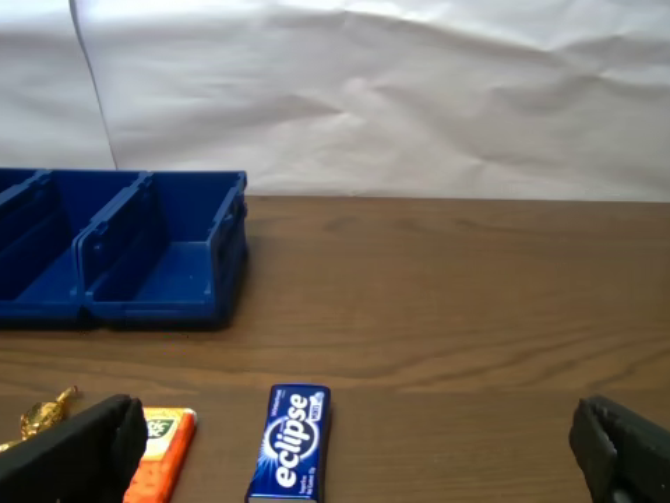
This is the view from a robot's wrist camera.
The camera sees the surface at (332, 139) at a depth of 0.58m.
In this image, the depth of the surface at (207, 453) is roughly 0.28m.
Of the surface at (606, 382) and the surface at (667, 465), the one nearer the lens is the surface at (667, 465).
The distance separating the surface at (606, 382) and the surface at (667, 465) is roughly 0.31m.
